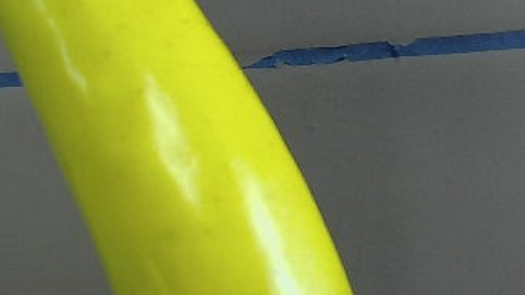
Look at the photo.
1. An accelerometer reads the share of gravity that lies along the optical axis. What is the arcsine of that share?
Roughly 76 deg.
